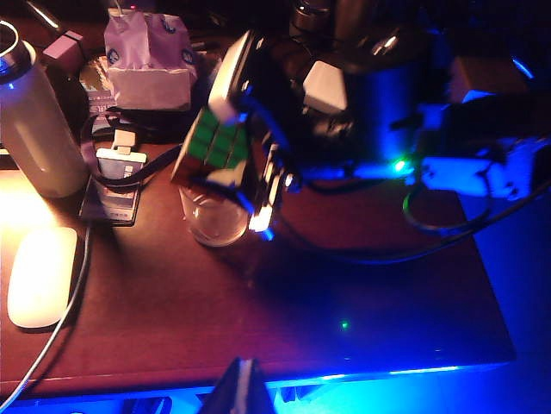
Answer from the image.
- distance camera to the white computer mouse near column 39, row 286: 40.7cm
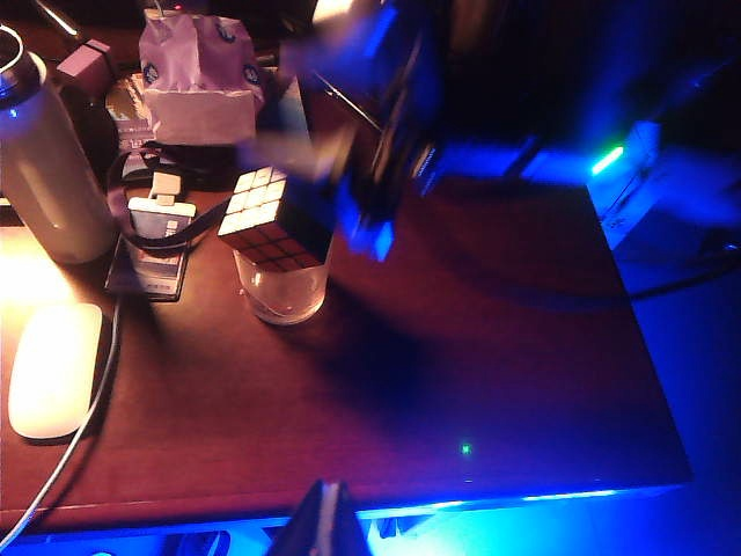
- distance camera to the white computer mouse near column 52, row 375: 40.9cm
